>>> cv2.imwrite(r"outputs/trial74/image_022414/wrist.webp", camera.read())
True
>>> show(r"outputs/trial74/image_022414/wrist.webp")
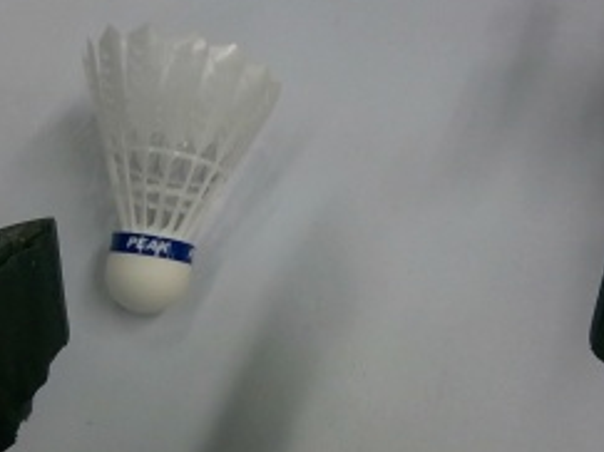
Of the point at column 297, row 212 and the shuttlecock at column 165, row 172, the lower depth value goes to the shuttlecock at column 165, row 172.
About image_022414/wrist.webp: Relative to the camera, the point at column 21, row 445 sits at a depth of 150 mm.
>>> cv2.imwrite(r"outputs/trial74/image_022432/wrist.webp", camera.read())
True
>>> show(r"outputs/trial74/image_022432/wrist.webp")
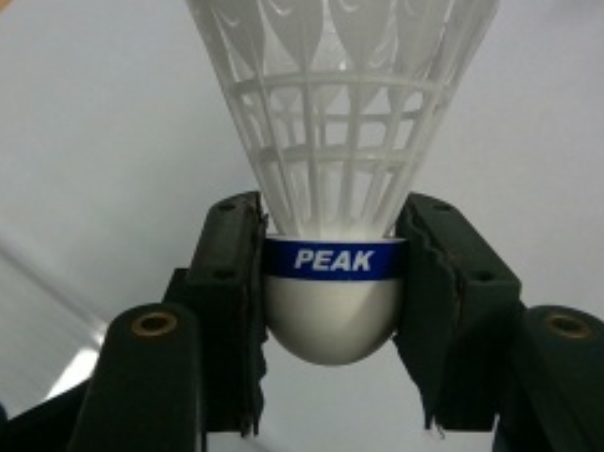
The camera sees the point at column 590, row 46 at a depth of 346 mm.
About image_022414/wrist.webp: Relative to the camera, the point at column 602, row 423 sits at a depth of 193 mm.
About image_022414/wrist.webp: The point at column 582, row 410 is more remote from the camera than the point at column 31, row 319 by 116 mm.
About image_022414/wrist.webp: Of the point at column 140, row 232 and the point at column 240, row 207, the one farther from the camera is the point at column 240, row 207.
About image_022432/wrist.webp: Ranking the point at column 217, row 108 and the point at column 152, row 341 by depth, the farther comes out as the point at column 217, row 108.
